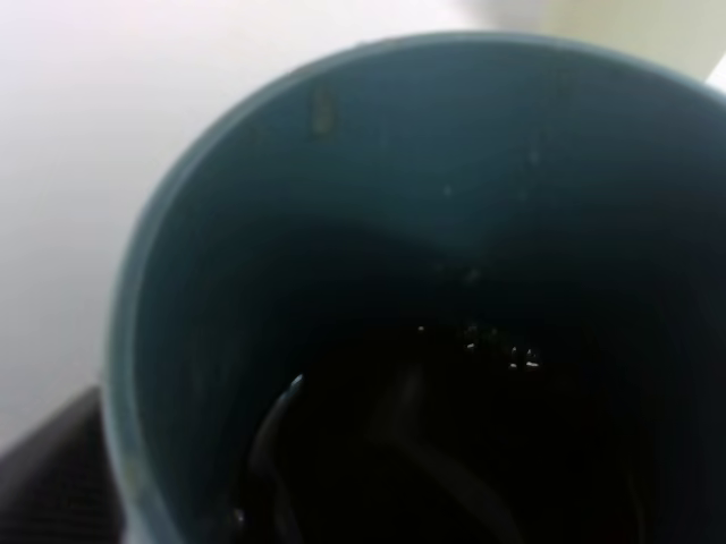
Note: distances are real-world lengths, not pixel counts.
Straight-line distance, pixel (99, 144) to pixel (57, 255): 3.6cm.
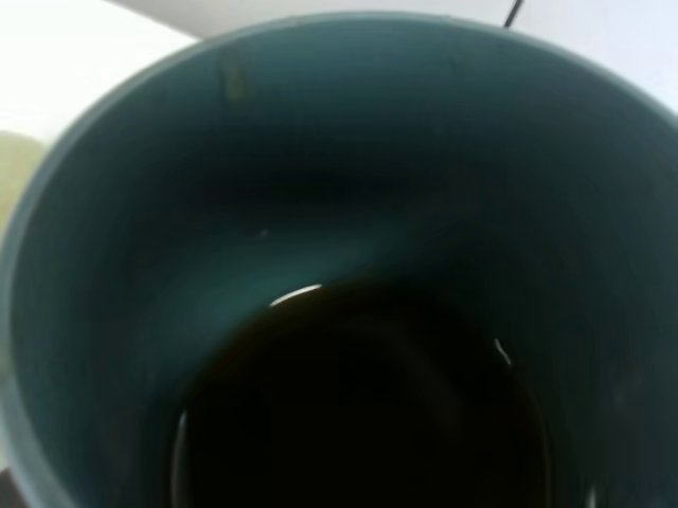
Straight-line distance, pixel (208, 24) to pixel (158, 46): 3.5cm.
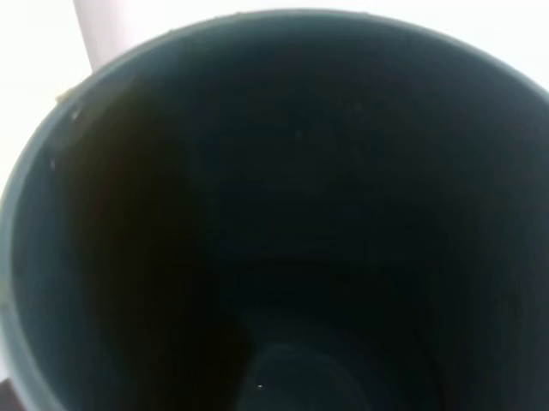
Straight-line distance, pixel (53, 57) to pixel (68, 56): 0.9cm.
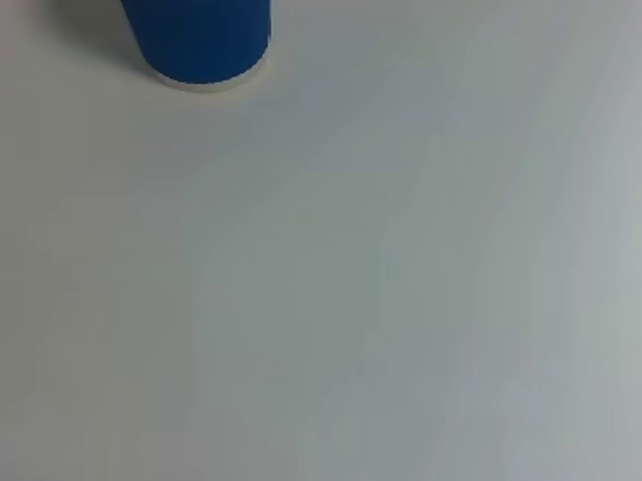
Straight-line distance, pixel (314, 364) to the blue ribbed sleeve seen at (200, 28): 14.9cm.
